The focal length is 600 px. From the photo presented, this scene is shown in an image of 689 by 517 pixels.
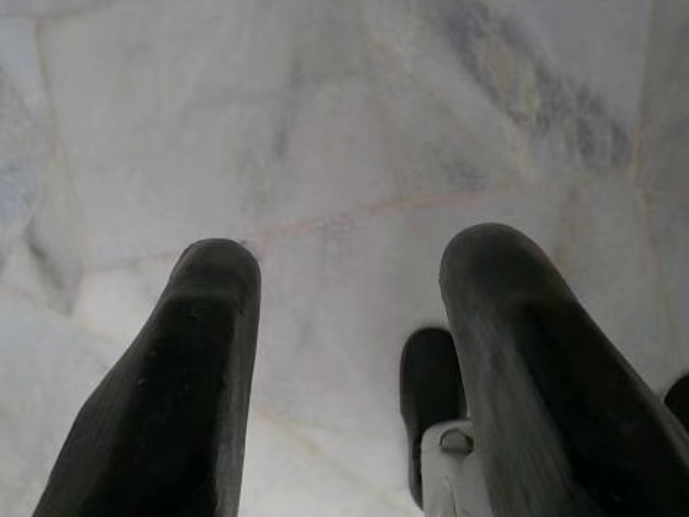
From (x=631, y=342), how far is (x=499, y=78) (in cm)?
31.0

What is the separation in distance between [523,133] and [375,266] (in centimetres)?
21.1

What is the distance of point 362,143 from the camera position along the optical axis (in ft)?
2.13

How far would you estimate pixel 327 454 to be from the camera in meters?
0.65

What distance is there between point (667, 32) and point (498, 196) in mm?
247

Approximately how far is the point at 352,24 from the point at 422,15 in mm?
76

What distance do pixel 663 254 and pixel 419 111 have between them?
294mm

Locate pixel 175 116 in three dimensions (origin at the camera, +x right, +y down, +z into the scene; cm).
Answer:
(-18.9, -15.9, 65.7)

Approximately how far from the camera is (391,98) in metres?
0.65

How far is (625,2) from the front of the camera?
63.9cm

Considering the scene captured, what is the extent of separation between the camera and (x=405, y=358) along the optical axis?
641mm

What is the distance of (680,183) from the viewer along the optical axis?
0.64 metres

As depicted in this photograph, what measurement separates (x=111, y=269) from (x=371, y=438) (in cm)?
34.1

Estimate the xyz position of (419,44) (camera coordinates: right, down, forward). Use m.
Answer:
(0.081, -0.232, 0.646)

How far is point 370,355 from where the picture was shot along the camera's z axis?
64.7 cm

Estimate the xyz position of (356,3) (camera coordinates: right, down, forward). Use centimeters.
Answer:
(1.3, -28.0, 64.9)

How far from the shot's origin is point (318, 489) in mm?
650

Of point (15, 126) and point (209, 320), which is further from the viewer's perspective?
point (15, 126)

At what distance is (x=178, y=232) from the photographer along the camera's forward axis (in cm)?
65.6

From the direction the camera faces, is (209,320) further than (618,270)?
No
